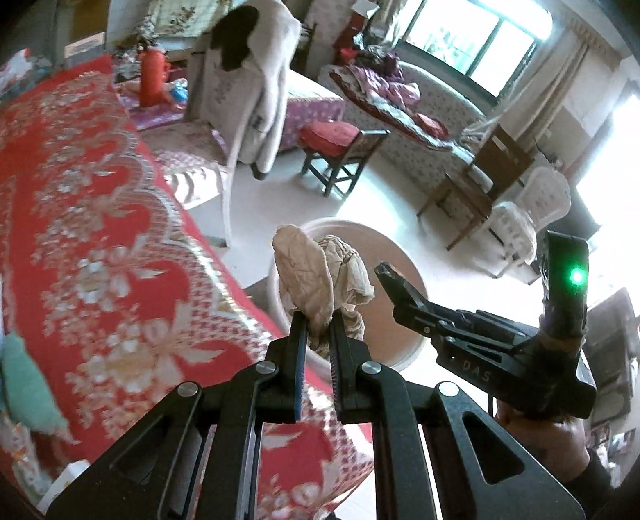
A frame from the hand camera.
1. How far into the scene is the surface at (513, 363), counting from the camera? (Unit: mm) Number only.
104
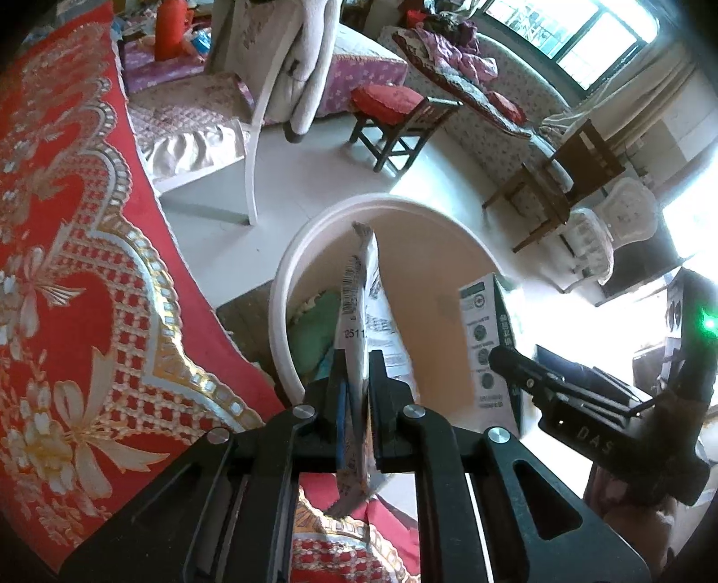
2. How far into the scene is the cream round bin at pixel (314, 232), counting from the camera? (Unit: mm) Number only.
228
